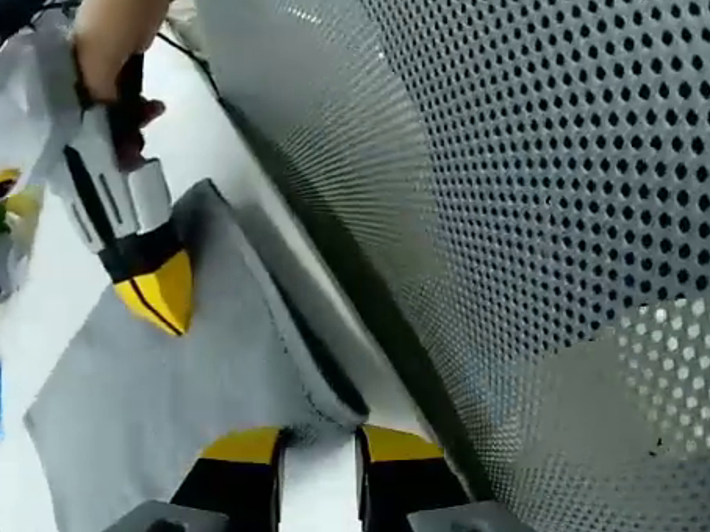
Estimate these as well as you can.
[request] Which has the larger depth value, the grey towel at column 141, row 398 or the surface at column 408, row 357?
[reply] The grey towel at column 141, row 398
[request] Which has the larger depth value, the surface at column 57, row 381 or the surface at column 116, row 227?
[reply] The surface at column 57, row 381
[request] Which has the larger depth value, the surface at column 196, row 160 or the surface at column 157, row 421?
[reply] The surface at column 196, row 160
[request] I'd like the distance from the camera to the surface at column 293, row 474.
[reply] Approx. 13.0 centimeters
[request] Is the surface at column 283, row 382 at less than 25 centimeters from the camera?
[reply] Yep
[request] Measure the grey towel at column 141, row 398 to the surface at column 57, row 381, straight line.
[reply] Approx. 13.8 centimeters
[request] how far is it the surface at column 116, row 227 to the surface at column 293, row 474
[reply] Approx. 14.6 centimeters
